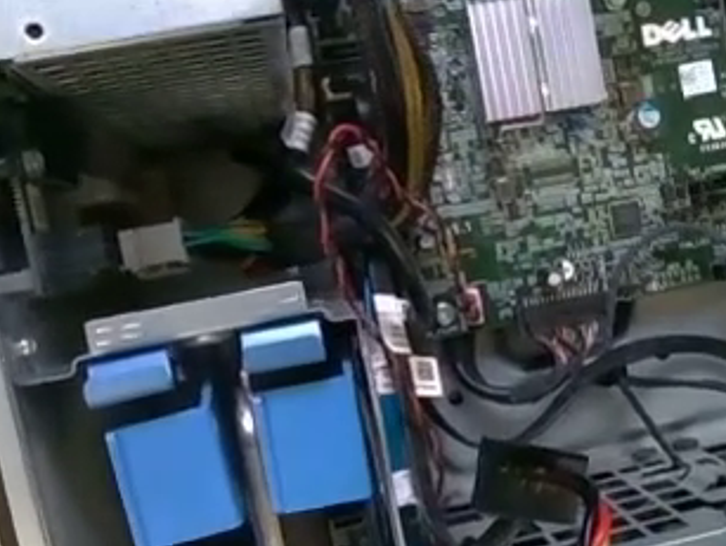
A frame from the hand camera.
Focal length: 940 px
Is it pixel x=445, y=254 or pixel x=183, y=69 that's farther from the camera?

Pixel x=445, y=254.

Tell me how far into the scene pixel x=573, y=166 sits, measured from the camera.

Approximately 13.0 in.

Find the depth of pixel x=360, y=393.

Approximately 7.7 in.

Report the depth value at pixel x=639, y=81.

Approximately 13.1 in.

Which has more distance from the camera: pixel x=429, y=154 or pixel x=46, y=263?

Pixel x=429, y=154.

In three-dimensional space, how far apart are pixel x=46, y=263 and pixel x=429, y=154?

Approximately 4.4 in.

